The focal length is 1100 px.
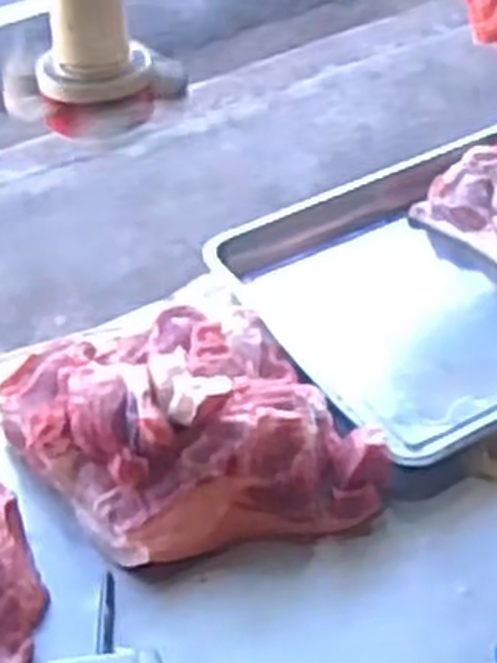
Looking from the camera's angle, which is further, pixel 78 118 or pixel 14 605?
pixel 14 605

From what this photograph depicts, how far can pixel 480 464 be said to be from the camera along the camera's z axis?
1014mm

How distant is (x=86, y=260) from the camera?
2.465 metres

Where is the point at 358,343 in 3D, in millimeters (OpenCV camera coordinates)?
(184, 19, 1864)

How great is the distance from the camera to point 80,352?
1.056m

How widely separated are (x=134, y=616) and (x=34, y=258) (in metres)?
1.622

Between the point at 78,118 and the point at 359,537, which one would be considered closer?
the point at 78,118

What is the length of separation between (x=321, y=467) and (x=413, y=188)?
0.480 m

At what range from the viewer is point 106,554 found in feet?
3.175

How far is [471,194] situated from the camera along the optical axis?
1.248 meters

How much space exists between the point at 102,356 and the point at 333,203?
36.9cm

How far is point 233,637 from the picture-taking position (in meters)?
0.916

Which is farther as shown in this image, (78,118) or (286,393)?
(286,393)

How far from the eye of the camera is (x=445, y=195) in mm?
1259

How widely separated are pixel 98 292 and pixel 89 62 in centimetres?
167.9

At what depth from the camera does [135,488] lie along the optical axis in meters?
0.952

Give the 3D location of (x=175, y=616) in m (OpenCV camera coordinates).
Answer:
(-0.061, 0.238, 0.928)

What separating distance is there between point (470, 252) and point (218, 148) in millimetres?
1537

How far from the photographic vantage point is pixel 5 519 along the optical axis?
95.8cm

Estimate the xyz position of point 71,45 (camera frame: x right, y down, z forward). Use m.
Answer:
(-0.121, -0.195, 0.742)

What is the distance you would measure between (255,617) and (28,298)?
1.543 meters
